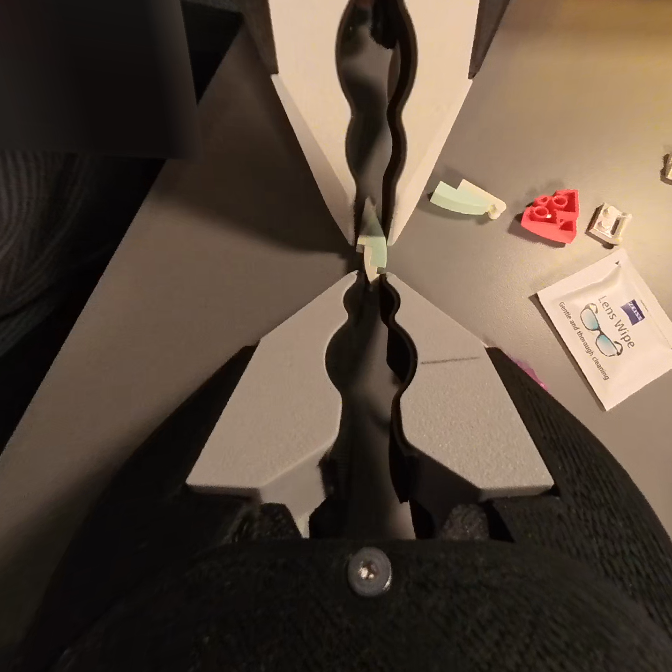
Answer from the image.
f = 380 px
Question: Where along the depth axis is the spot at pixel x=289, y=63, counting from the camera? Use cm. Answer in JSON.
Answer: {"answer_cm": 11.3}

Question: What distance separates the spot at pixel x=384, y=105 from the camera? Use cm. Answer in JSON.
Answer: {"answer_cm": 17.0}

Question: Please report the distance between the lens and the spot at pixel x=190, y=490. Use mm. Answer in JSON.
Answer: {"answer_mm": 69}

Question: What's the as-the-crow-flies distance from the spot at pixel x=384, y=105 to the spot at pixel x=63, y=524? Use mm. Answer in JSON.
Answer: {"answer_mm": 205}

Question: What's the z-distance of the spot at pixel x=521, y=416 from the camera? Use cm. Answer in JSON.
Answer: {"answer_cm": 7.5}

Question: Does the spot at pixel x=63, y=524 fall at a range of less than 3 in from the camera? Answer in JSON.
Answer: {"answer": false}

